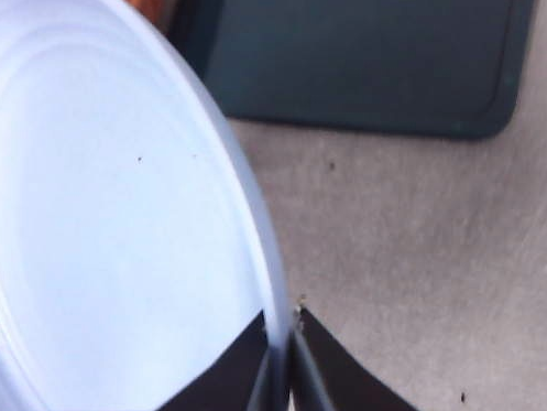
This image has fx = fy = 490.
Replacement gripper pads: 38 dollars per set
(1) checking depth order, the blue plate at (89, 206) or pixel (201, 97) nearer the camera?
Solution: Pixel (201, 97).
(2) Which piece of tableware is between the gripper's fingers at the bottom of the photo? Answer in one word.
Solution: Plate
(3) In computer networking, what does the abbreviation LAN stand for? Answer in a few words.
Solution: Local area network
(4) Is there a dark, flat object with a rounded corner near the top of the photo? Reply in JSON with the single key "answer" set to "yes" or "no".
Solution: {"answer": "yes"}
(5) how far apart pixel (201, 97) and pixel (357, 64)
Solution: Roughly 26.1 cm.
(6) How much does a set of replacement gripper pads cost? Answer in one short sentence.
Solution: A set of replacement gripper pads costs 38 dollars.
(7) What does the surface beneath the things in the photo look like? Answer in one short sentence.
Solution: It is a flat, greyish surface with a few small dark specks.
